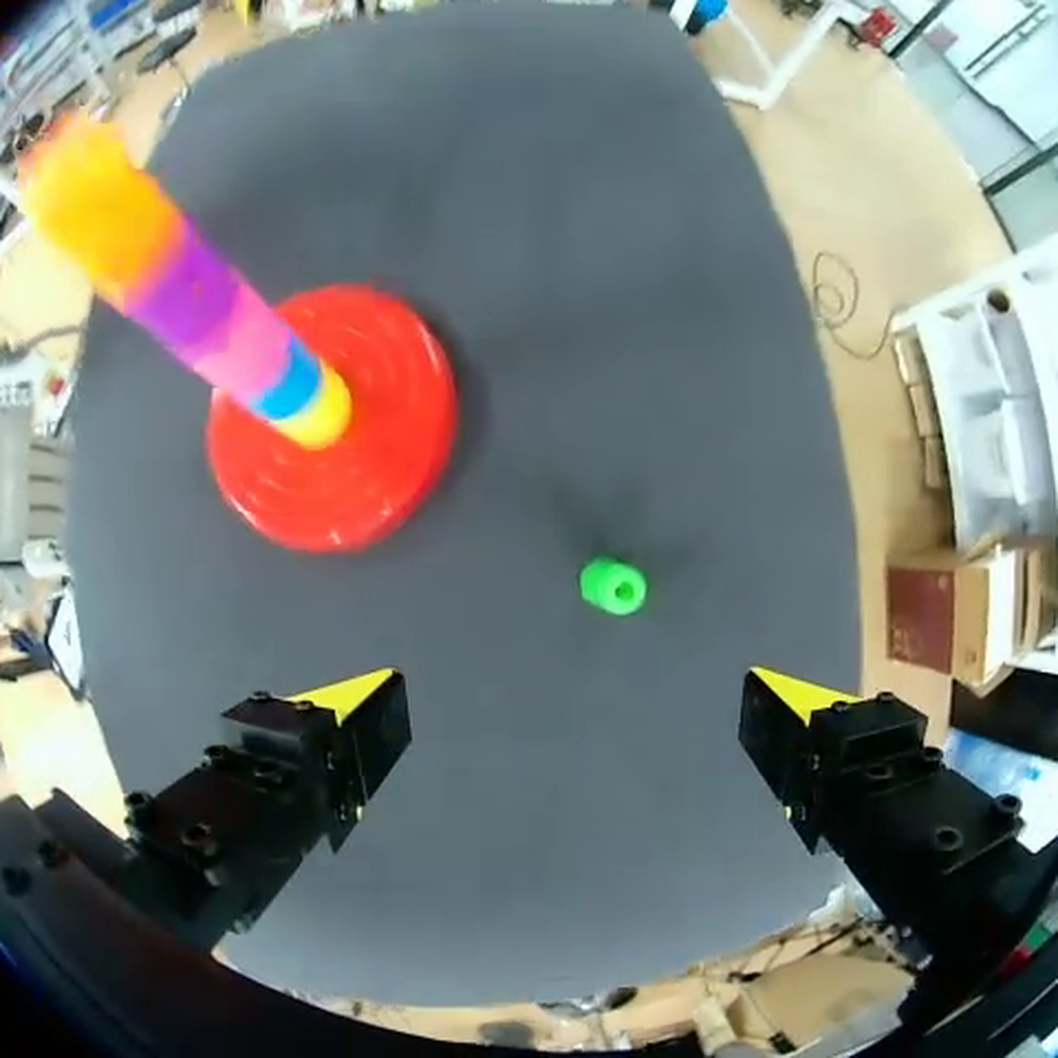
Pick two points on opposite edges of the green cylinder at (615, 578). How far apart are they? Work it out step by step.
True size ≈ 2.9 cm
Opposite edges: (604, 612), (622, 560)
Apparent size = √((622 − 604)² + (612 − 560)²) = 55 px
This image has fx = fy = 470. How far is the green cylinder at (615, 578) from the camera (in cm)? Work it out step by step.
Depth = focal length × true size / apparent size = 470 × 2.9 / 55 = 24.8 cm
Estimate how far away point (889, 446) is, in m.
1.267
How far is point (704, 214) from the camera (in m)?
0.322
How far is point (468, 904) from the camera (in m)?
0.263
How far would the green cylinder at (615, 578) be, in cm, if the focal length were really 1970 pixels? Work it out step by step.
Depth = focal length × true size / apparent size = 1970 × 2.9 / 55 = 103.9 cm
